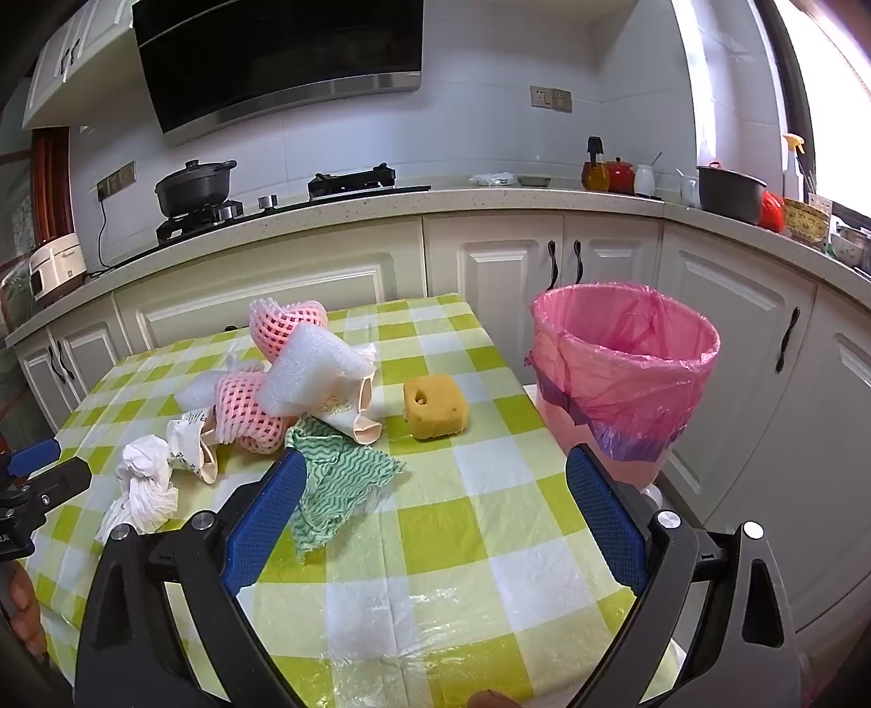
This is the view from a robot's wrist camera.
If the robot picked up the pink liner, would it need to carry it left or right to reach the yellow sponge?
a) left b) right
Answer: a)
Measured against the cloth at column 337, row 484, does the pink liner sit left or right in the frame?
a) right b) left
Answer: a)
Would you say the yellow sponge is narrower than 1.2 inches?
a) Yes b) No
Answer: b)
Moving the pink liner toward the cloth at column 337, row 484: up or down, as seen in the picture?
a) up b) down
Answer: b)
